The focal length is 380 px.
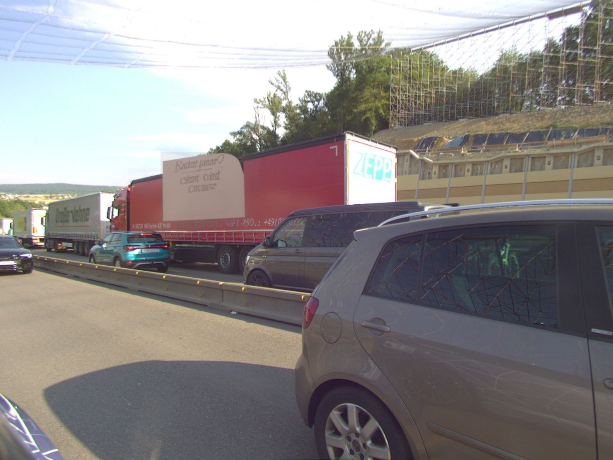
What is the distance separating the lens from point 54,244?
3193cm

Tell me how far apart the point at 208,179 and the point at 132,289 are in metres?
5.48

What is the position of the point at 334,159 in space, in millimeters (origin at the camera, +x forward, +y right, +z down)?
(10226, 753, -1846)

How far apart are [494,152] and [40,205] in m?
54.8

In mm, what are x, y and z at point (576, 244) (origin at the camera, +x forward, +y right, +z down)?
(1520, 1102, 57)

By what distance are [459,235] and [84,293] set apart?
1030 cm

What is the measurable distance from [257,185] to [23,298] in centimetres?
668

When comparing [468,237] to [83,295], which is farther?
[83,295]

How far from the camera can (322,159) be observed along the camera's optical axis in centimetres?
1053

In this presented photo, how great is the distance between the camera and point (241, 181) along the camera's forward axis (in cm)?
1309

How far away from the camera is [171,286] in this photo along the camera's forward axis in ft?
29.2

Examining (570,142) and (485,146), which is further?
(485,146)

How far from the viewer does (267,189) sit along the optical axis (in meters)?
12.1

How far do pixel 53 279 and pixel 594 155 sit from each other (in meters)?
52.6

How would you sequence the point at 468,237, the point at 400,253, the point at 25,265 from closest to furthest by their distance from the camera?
1. the point at 468,237
2. the point at 400,253
3. the point at 25,265

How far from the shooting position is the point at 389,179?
449 inches

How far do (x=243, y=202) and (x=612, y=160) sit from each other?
47.7 m

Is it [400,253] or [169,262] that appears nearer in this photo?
[400,253]

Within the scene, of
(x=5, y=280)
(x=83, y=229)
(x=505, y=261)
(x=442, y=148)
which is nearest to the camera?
(x=505, y=261)

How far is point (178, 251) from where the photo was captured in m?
15.8

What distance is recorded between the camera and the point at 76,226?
2706cm

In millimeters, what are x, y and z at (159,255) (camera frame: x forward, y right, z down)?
(13615, -5124, 846)

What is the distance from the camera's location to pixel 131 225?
62.5 ft
